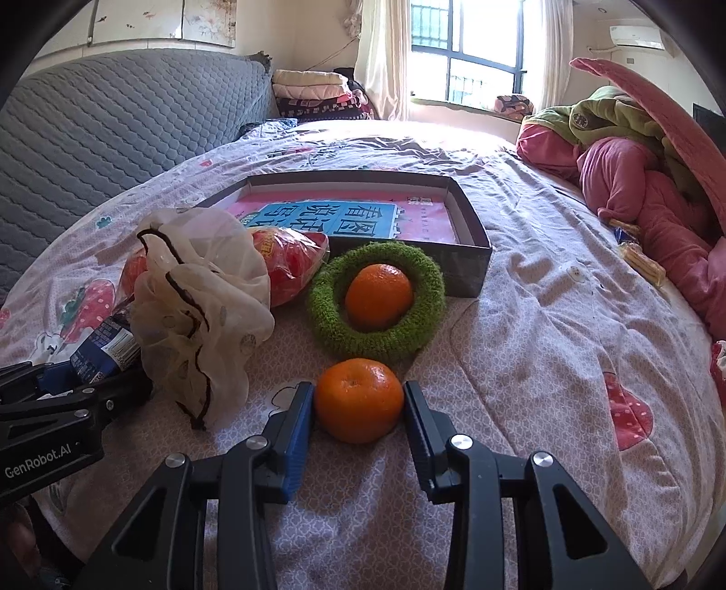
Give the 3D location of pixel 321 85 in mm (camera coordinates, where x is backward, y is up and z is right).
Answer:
(-1366, 1554, -259)

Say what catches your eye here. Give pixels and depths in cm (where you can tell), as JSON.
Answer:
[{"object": "dark shallow box", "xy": [472, 240]}, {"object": "green fuzzy ring", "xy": [376, 299]}, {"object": "orange", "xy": [359, 400], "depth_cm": 10.1}]

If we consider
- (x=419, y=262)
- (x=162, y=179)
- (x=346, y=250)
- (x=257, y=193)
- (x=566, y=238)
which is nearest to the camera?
(x=419, y=262)

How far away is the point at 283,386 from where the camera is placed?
0.136 m

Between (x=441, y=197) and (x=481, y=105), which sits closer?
(x=441, y=197)

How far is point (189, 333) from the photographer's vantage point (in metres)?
0.104

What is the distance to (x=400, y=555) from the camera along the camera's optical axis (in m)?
0.075

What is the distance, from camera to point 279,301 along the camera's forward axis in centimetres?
14.7

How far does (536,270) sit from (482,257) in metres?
0.099

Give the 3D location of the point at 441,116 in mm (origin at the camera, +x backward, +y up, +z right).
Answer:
(-2149, 1990, 805)

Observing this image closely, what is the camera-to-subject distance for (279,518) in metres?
0.085

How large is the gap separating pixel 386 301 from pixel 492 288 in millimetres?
99

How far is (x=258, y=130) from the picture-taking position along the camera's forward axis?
2.673 feet

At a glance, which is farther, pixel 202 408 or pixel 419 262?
pixel 419 262

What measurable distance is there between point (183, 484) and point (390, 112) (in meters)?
2.762

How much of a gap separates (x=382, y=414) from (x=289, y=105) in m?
2.080

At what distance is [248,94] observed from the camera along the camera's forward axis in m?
1.070

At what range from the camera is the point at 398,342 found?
0.441 ft
